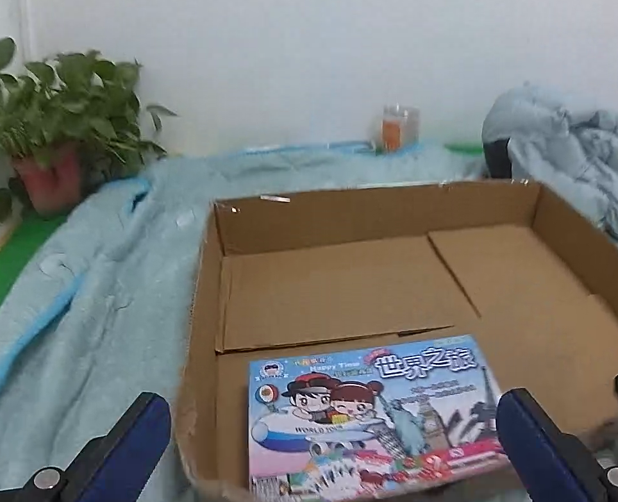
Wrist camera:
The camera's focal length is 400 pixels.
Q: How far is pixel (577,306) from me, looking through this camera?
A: Maybe 38.4 centimetres.
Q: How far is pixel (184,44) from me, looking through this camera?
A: Maybe 77.7 centimetres.
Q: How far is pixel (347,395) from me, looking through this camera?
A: Maybe 28.0 centimetres.
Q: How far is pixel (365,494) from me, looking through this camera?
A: Maybe 18.3 centimetres.
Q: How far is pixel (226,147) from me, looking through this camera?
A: Maybe 91.9 centimetres.
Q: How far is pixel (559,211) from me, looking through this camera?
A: Maybe 46.5 centimetres.
